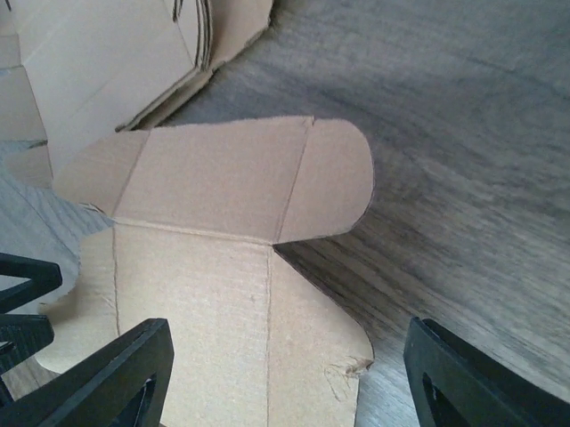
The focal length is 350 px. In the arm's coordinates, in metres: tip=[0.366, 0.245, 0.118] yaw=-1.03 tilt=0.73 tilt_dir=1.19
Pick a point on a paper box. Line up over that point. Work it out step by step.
Paper box: pixel (200, 197)
Going straight down, the gripper lands at: (340, 317)
Error right in the picture ≈ -0.066 m
Error up in the picture ≈ 0.050 m
Picture right, in the arm's axes = (cos(yaw), sin(yaw)) = (cos(-1.03), sin(-1.03)) = (0.515, -0.857)
Picture up, in the arm's axes = (-sin(yaw), cos(yaw)) = (0.857, 0.515)
Move = error right * picture right + error up * picture up = -0.066 * (0.515, -0.857) + 0.050 * (0.857, 0.515) = (0.009, 0.082) m
New position = tip + move = (0.366, 0.245) + (0.009, 0.082) = (0.375, 0.327) m
Distance to move = sqrt(0.009^2 + 0.082^2) = 0.082 m
Lined up already (within 0.02 m)? 0.082 >= 0.02, so no
